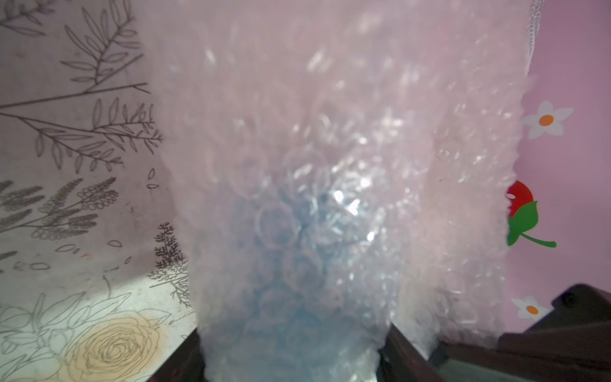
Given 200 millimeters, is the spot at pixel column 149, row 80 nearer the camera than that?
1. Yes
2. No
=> 1
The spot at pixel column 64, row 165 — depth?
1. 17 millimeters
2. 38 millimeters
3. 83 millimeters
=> 3
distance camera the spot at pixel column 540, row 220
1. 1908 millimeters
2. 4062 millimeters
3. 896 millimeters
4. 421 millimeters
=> 4
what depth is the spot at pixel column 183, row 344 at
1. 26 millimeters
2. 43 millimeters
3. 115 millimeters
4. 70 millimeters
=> 4
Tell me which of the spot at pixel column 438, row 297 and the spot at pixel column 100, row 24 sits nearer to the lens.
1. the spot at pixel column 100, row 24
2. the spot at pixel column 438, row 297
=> 1
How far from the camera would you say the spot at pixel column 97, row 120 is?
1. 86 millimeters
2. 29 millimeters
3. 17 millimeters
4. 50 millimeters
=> 1
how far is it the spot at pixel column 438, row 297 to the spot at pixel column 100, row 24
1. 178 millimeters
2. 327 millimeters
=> 1
